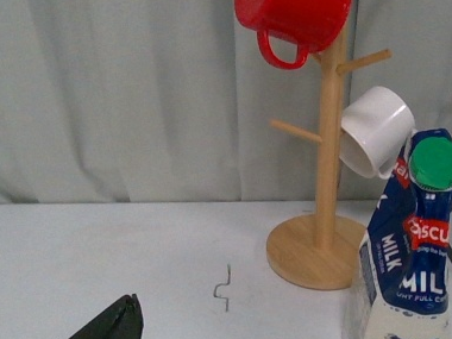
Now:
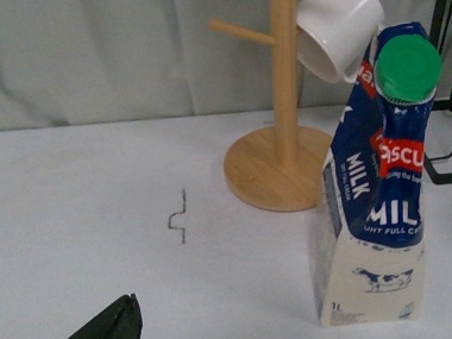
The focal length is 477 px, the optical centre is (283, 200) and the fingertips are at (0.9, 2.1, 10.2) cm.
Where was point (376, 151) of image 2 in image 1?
[407, 232]
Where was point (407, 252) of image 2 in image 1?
[433, 320]
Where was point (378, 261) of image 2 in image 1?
[408, 327]
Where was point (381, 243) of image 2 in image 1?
[411, 309]
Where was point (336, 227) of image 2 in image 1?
[370, 296]
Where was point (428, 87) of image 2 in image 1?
out of view
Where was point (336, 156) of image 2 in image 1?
[371, 236]
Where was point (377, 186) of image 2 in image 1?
[408, 260]
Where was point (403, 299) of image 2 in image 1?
out of view
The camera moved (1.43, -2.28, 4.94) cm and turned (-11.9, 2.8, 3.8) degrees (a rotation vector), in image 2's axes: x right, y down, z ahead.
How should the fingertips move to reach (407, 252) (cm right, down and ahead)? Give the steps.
Same point in image 1: (433, 320)
Lens distortion: small
With the camera's turn undone = (433, 320) rotated by (11.9, -2.8, -3.8) degrees = (408, 209)
Disparity in y = 209 - 252 = -43 px
Pixels from centre = 209 - 200 = 9 px
Depth = (focal length · move down - pixels from centre · move ahead) / disparity = (477 · (-2.28) - 9 · 4.94) / (-43) = (-1087.56 - 44.46) / (-43) = -1132.02 / (-43) = 26.3 cm
Right of the camera = (x - centre x) · depth / focal length = (407 - 283) · 26.3 / 477 = 6.8 cm
Down from the camera = (y - centre y) · depth / focal length = (252 - 200) · 26.3 / 477 = 2.9 cm
Offset = (right, down, depth) - fingertips = (6.8, 2.9, 26.3) - (0.9, 2.1, 10.2) = (5.9, 0.8, 16.1) cm
Between the fingers? no
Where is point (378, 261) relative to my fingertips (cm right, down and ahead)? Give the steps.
Same point in image 1: (408, 327)
Lens distortion: small
With the camera's turn undone = (408, 327) rotated by (11.9, -2.8, -3.8) degrees = (384, 217)
Disparity in y = 217 - 261 = -44 px
Pixels from centre = 217 - 200 = 17 px
Depth = (focal length · move down - pixels from centre · move ahead) / disparity = (477 · (-2.28) - 17 · 4.94) / (-44) = (-1087.56 - 83.98) / (-44) = -1171.54 / (-44) = 26.6 cm
Right of the camera = (x - centre x) · depth / focal length = (378 - 283) · 26.6 / 477 = 5.3 cm
Down from the camera = (y - centre y) · depth / focal length = (261 - 200) · 26.6 / 477 = 3.4 cm
Offset = (right, down, depth) - fingertips = (5.3, 3.4, 26.6) - (0.9, 2.1, 10.2) = (4.4, 1.3, 16.4) cm
Between the fingers? no
